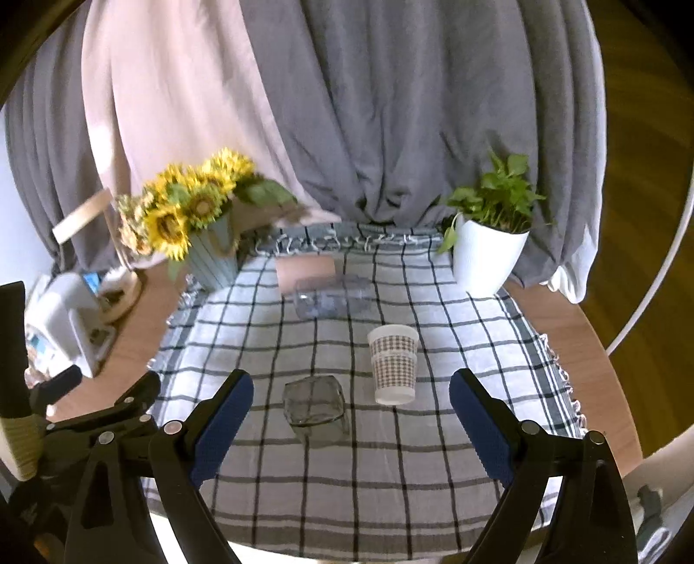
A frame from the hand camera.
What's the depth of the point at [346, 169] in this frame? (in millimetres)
485
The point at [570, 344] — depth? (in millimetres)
380
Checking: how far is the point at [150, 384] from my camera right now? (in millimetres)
135
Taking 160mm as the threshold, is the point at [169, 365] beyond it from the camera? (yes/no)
Yes.
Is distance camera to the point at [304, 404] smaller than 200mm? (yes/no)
No.
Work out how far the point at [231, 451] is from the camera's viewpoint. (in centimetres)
28.5
